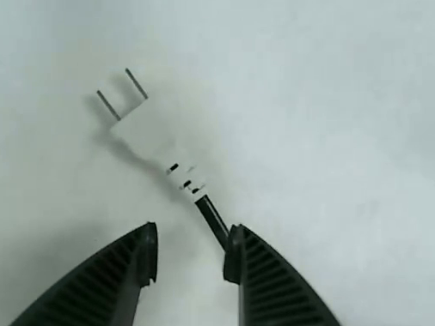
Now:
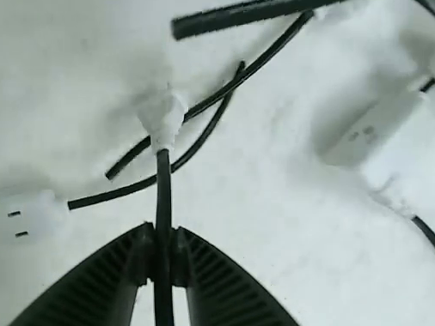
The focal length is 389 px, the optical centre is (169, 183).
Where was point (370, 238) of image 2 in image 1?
out of view
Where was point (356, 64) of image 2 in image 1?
out of view
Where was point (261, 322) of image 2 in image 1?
on the gripper
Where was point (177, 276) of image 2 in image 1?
on the gripper
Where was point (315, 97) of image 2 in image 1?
out of view
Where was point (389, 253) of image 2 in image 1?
out of view
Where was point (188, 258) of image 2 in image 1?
on the gripper
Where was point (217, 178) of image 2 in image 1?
out of view
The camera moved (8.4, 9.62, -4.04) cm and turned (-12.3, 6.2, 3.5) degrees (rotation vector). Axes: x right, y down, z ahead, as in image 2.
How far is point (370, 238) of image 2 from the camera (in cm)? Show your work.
Match in image 1: out of view, so can't triangulate
Depth: about 23.2 cm
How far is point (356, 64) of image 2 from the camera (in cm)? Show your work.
Match in image 1: out of view, so can't triangulate
Depth: about 20.9 cm
